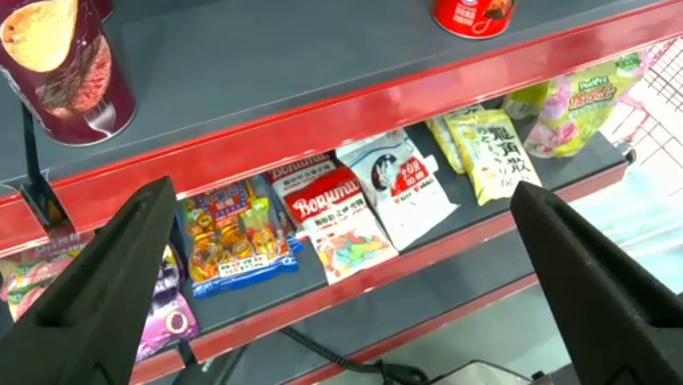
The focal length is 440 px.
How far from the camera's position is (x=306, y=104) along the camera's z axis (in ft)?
1.070

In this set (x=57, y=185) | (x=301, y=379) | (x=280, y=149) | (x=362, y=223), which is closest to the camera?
(x=57, y=185)

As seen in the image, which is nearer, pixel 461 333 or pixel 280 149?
pixel 280 149

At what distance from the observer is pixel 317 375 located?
3.365ft

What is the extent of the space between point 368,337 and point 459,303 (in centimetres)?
25.9

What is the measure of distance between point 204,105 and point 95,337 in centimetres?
26.1

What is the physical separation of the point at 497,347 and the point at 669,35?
3.157 ft

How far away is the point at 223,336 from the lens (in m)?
0.639

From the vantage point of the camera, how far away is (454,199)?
79.2 centimetres

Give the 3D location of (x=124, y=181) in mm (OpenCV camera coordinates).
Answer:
(-147, -7, 287)

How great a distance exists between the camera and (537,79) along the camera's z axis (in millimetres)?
401

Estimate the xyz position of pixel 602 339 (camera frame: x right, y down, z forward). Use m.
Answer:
(0.052, 0.029, 0.088)

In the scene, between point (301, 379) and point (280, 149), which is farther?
point (301, 379)

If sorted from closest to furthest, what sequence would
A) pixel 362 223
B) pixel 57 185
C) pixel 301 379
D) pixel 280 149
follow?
pixel 57 185 < pixel 280 149 < pixel 362 223 < pixel 301 379

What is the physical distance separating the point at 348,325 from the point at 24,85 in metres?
0.928

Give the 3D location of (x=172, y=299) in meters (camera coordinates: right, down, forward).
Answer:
(-0.253, 0.160, 0.628)

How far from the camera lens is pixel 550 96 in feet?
2.514

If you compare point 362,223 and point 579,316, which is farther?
point 362,223

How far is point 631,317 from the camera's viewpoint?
81 mm

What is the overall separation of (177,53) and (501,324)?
46.03 inches

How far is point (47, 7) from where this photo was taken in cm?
21.8

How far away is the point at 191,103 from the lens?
31.4 centimetres

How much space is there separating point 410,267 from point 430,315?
41.0cm
